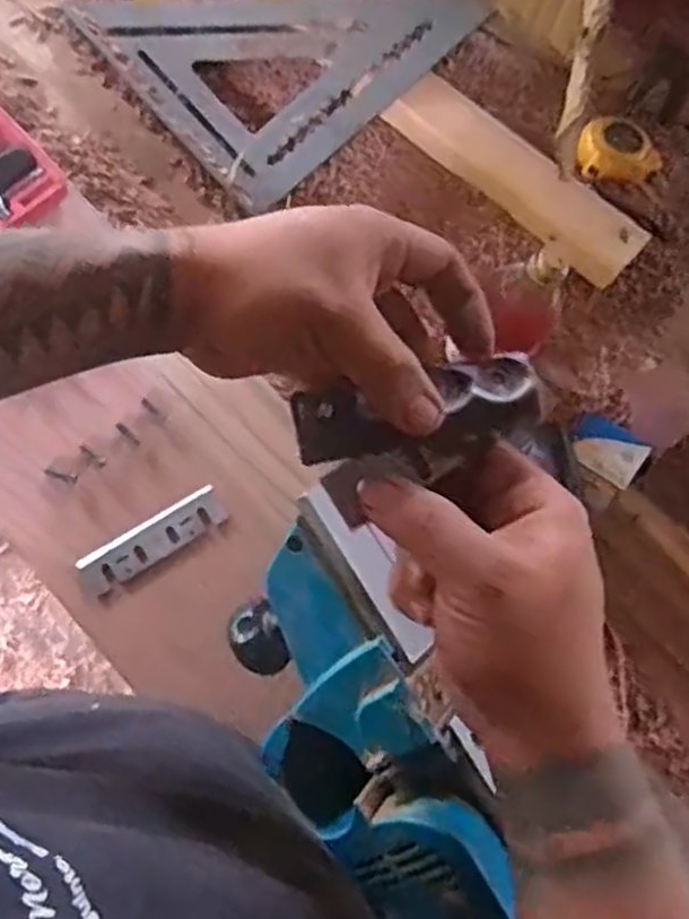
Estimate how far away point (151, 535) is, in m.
0.571
